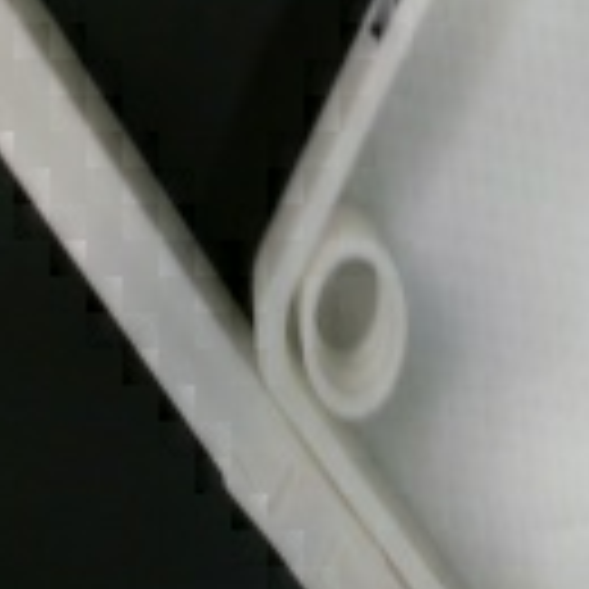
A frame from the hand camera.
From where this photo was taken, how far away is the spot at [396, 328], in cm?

22.7 centimetres

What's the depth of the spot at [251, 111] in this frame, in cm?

23.8 centimetres

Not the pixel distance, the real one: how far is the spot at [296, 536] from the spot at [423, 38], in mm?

101 millimetres

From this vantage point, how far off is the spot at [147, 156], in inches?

9.3 inches

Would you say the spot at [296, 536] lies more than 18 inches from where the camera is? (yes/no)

No

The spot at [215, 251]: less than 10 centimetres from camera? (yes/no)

No

